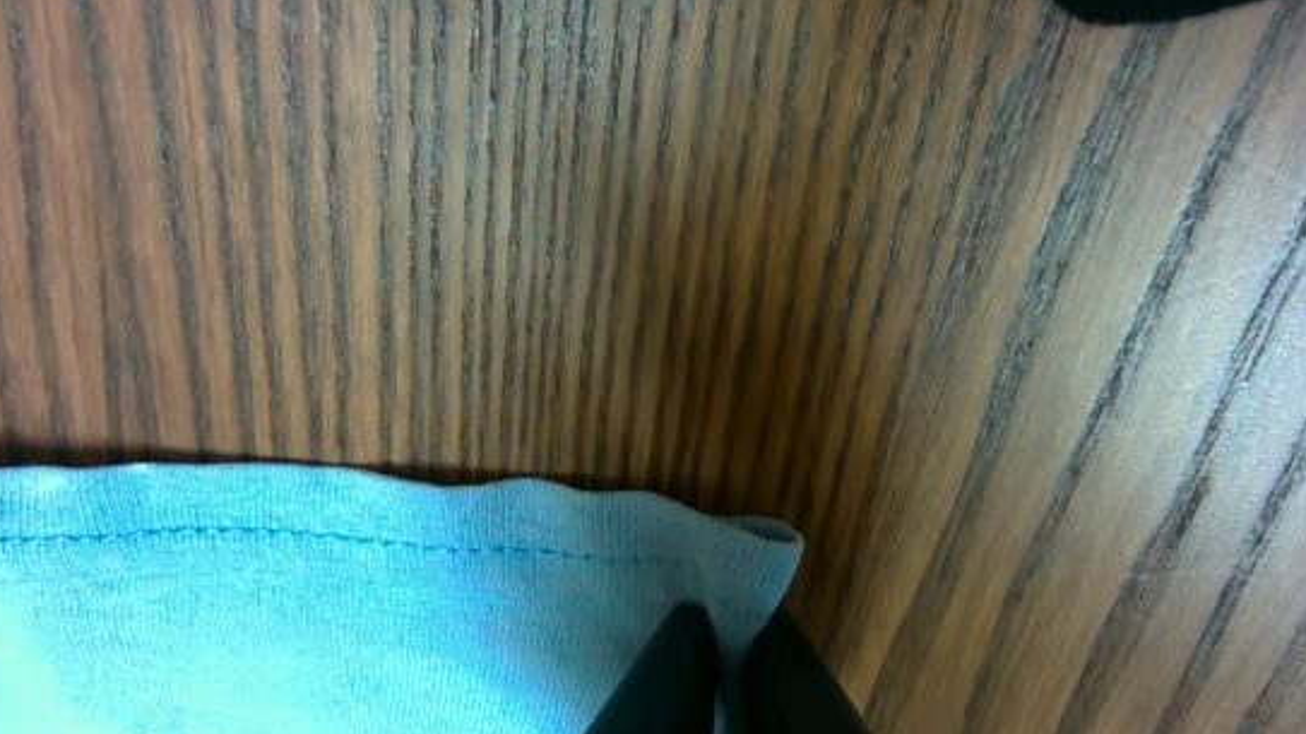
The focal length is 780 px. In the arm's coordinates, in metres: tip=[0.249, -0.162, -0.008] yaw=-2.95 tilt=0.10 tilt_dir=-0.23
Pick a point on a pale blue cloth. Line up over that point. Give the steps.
Pale blue cloth: at (260, 629)
Going straight down, the gripper lands at: (725, 649)
Error right in the image ≈ -0.062 m
Error up in the image ≈ -0.004 m
Image right, in the arm's axes = (cos(yaw), sin(yaw)) = (cos(-2.95), sin(-2.95)) = (-0.982, -0.190)
Image up, in the arm's axes = (-sin(yaw), cos(yaw)) = (0.190, -0.982)
Move = error right · image right + error up · image up = -0.062 · (-0.982, -0.190) + (-0.004) · (0.190, -0.982) = (0.060, 0.016) m
New position = tip + move = (0.249, -0.162) + (0.060, 0.016) = (0.309, -0.146) m
Distance to move = √(0.060² + 0.016²) = 0.062 m
Lined up already (within 0.02 m)? 0.062 ≥ 0.02, so no
